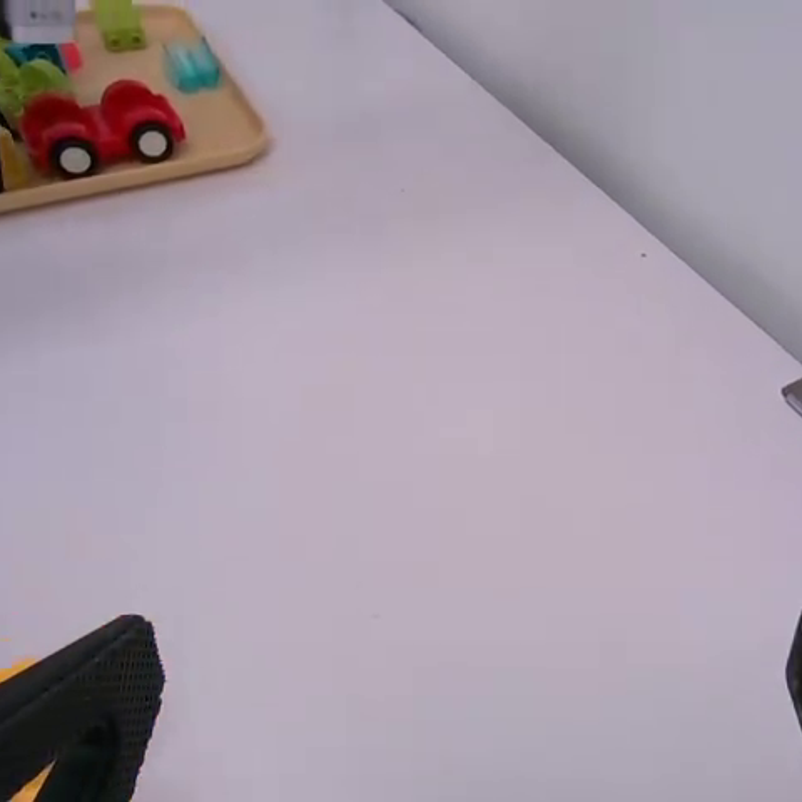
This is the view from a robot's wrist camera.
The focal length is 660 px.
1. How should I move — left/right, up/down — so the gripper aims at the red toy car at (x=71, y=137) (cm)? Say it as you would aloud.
twenty-five centimetres to the left; five centimetres up
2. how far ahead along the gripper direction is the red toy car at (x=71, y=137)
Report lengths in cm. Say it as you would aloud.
thirty-six centimetres
